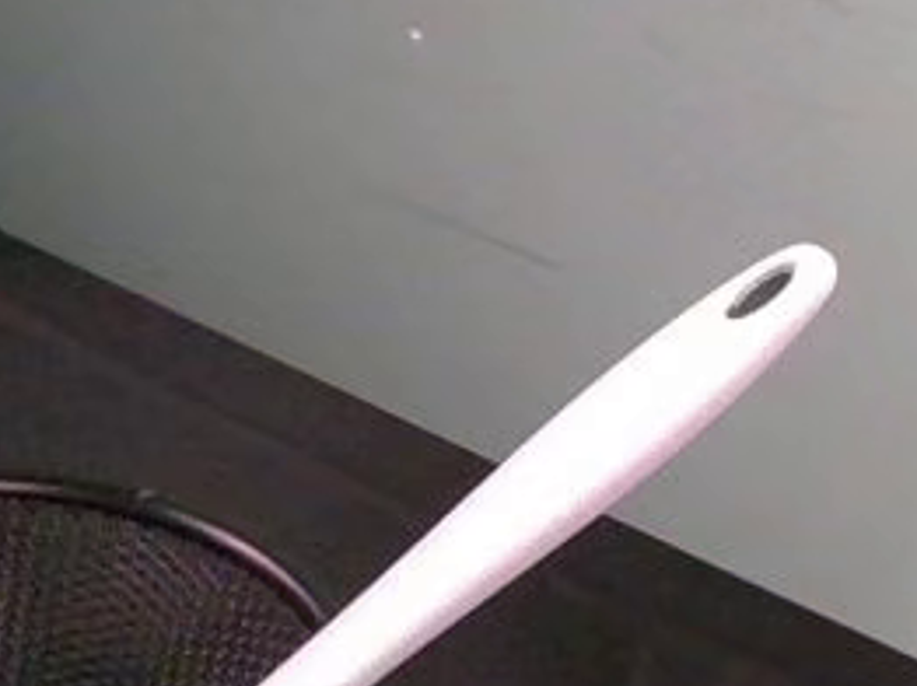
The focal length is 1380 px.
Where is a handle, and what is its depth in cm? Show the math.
Pixel: (659, 400)
Opposite edges: (420, 540), (474, 605)
Size in pixels = sqrt((474 - 420)^2 + (605 - 540)^2) = 85 px
Physical size ≈ 1.0 cm
Distance from the camera = focal length * physical size / size in pixels = 1380 * 1.0 / 85 = 16.2 cm
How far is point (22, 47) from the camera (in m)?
0.813
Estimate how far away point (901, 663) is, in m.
0.412
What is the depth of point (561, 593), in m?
0.394
